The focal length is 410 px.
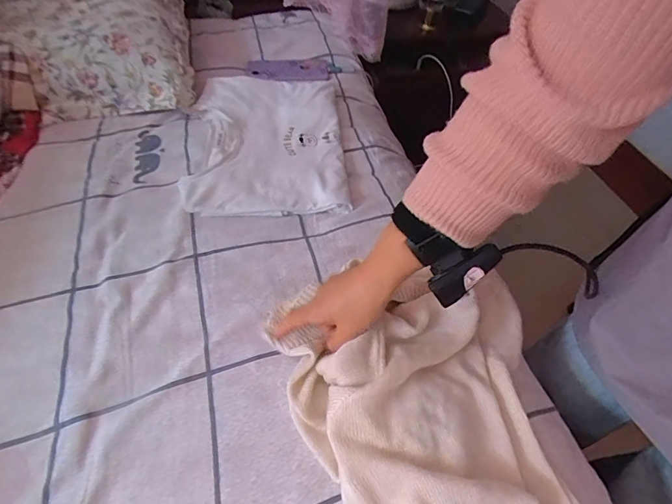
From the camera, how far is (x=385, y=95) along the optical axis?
1079 millimetres

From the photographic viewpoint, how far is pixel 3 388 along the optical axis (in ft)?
1.36

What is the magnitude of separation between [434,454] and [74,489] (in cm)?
32.2

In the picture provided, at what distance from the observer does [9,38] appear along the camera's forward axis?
65.8cm

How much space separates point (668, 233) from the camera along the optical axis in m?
0.41

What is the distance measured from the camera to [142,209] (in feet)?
1.88

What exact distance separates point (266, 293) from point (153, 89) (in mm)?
435

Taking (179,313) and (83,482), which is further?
(179,313)

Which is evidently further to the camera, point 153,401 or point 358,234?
point 358,234

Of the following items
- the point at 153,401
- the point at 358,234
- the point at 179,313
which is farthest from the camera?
the point at 358,234

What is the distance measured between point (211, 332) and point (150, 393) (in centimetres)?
8.5

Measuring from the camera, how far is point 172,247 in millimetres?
527

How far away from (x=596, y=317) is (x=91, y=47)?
2.722 ft

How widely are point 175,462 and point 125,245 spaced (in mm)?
278

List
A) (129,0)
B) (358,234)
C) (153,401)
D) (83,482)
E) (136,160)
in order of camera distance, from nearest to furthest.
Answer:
(83,482) → (153,401) → (358,234) → (136,160) → (129,0)

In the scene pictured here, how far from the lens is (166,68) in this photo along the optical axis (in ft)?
2.26

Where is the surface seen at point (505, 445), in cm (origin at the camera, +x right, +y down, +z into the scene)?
(16.7, 19.1, 40.6)

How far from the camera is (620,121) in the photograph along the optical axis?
263 mm

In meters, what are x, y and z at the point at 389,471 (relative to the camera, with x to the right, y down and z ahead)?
(0.047, 0.192, 0.361)

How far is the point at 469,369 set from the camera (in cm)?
44.2

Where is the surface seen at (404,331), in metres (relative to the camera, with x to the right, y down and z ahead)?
(0.072, 0.084, 0.434)

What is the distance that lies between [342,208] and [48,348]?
1.284 ft

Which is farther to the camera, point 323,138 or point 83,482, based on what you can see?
point 323,138
